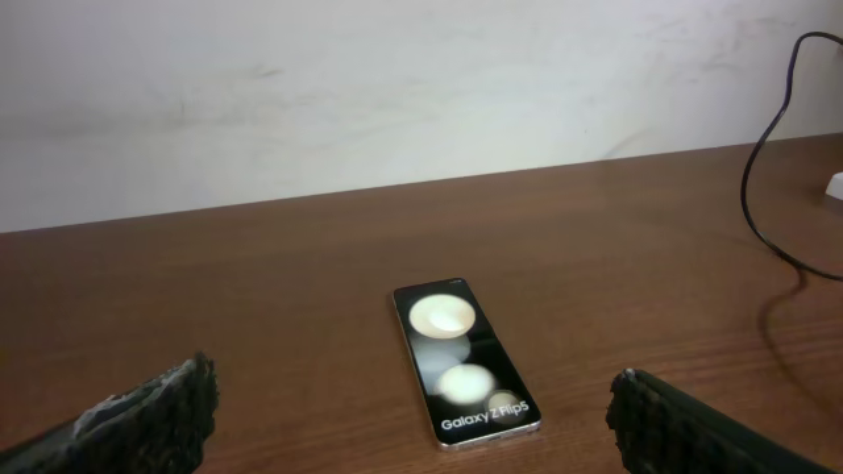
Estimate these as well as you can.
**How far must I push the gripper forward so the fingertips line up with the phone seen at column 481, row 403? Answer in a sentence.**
Counting only the direction the gripper points, the phone seen at column 481, row 403 is ahead of the jaw tips by 0.139 m.

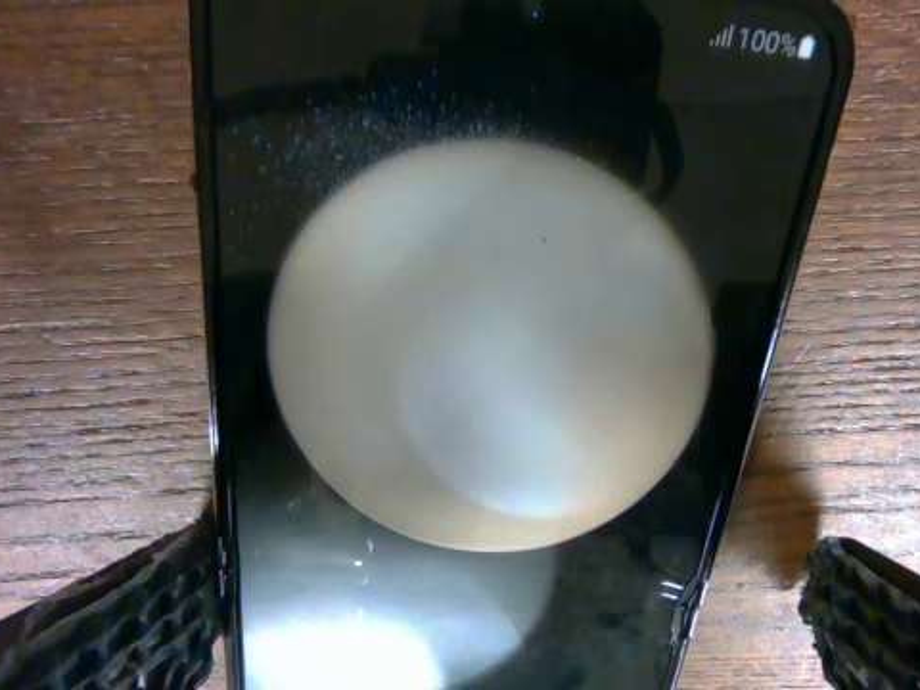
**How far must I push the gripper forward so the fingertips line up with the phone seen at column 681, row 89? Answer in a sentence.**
Counting only the direction the gripper points, the phone seen at column 681, row 89 is ahead of the jaw tips by 0.010 m.

